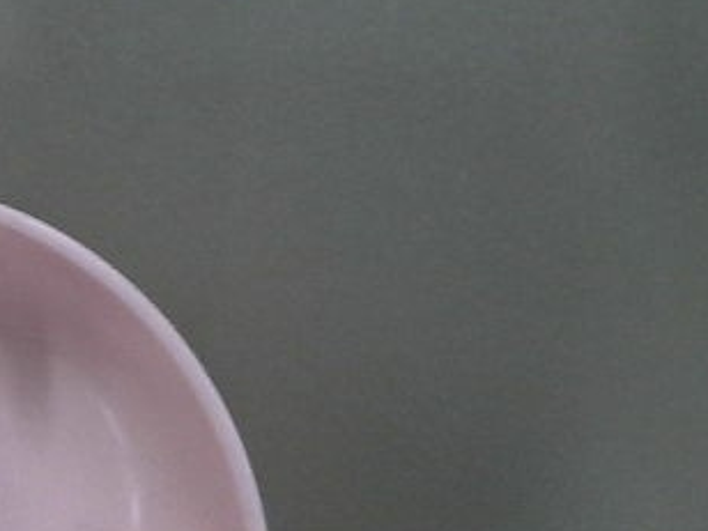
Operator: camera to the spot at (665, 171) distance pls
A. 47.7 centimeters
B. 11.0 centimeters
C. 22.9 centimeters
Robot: C
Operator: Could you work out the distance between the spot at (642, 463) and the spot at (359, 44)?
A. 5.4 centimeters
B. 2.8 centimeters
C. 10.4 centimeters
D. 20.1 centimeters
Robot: C
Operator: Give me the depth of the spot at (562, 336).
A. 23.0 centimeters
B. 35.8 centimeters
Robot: A
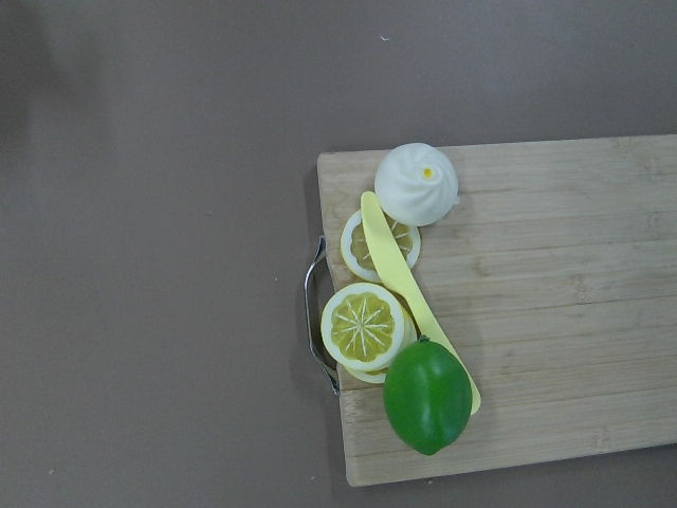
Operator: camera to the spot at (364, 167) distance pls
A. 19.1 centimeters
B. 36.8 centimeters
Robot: B
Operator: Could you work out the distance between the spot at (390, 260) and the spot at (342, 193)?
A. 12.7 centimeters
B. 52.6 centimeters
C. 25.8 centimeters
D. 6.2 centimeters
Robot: D
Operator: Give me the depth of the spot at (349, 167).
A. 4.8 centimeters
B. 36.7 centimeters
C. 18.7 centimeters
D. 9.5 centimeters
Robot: B
